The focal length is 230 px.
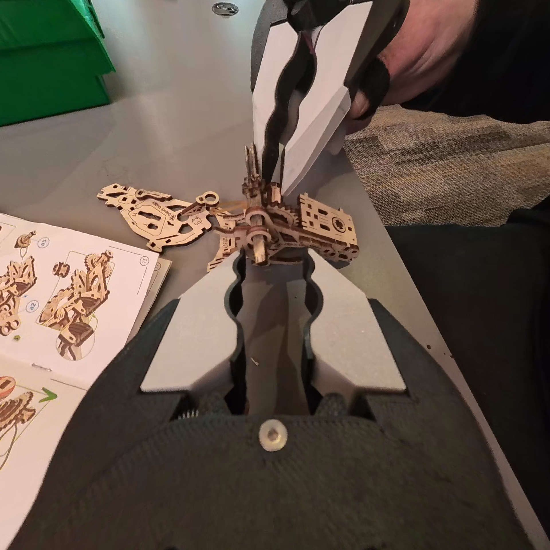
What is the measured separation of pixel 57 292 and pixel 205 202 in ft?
0.379

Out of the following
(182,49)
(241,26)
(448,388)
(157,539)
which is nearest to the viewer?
(157,539)

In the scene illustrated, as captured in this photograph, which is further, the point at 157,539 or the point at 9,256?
the point at 9,256

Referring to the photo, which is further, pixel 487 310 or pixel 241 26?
pixel 241 26

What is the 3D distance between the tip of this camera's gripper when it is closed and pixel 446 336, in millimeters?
138

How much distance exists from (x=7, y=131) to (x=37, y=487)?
0.927ft

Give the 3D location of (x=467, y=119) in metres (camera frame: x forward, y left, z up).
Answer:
(1.365, -1.140, 0.918)

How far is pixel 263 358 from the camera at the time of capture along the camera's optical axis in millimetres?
151

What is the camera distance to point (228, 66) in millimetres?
268

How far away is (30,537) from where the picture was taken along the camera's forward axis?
4.0cm

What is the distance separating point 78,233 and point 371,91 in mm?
209

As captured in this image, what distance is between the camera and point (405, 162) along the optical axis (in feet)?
3.895

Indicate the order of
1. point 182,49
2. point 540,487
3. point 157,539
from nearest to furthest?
point 157,539, point 540,487, point 182,49

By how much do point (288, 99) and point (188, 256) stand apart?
12.9cm

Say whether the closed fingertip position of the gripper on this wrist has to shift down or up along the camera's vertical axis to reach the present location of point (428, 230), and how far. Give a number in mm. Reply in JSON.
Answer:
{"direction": "up", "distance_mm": 31}

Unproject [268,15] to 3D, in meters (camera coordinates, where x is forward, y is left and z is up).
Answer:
(0.149, 0.004, 0.167)

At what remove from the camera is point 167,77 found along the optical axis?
0.253 meters

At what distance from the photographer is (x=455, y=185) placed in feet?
3.788

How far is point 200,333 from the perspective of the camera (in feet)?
0.255

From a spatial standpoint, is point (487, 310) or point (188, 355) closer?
point (188, 355)

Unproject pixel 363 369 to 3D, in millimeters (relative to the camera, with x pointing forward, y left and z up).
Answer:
(66, -25, -27)

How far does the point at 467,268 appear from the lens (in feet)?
0.637

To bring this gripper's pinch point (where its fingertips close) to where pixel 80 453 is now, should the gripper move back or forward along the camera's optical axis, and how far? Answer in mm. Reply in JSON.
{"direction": "back", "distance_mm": 102}

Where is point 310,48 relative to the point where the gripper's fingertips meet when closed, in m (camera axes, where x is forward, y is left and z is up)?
(0.007, -0.025, 0.140)

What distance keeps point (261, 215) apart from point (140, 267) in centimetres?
8.5

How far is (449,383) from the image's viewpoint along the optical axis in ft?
0.206

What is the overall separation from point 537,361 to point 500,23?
9.44 inches
